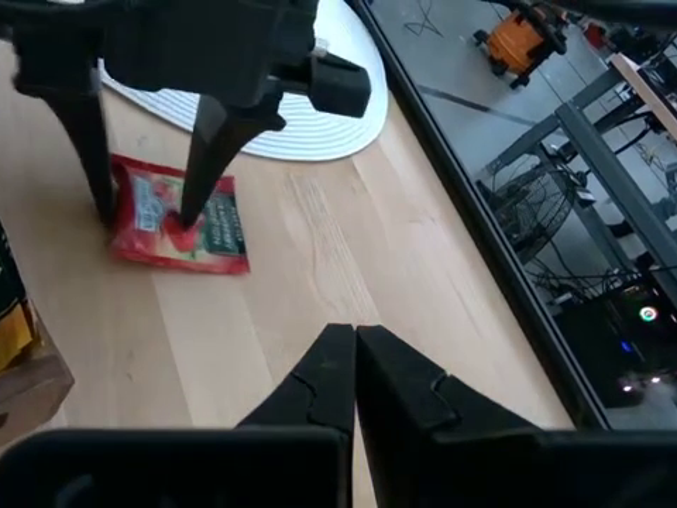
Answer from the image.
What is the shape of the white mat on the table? Round, like a disc.
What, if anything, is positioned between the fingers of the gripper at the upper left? A small red packet is between the fingers of that gripper.
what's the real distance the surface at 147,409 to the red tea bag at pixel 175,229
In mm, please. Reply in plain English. My estimate is 92 mm.
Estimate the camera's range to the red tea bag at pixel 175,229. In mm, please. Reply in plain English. Maybe 232 mm.
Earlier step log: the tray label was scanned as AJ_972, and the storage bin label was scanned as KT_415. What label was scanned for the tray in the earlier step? The tray label was scanned as AJ_972.
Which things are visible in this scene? The view includes black robot grippers, a red packet, a white ribbed mat, a light wooden tabletop, part of a wooden box, a fan, and an orange and black machine on the floor.
